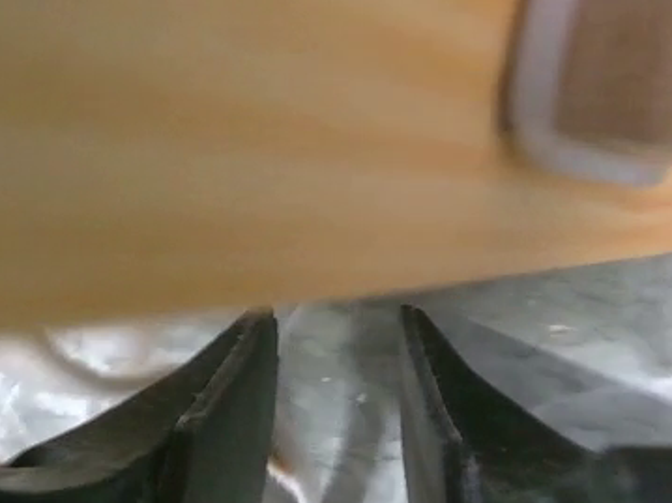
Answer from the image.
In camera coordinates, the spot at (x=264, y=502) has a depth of 18.1 cm.
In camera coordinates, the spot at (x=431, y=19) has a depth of 7.1 cm.
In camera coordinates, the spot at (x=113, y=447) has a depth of 8.0 cm.
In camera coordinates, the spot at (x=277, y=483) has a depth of 17.8 cm.
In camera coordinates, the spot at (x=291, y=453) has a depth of 17.7 cm.
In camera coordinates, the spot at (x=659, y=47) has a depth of 7.0 cm.
